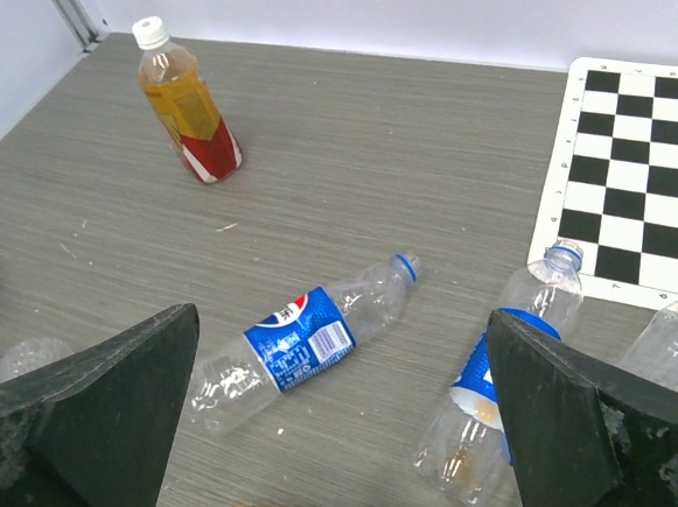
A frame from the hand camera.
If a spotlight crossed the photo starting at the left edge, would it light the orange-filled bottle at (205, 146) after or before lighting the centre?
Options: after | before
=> before
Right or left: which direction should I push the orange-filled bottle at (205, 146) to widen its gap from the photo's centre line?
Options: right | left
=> left
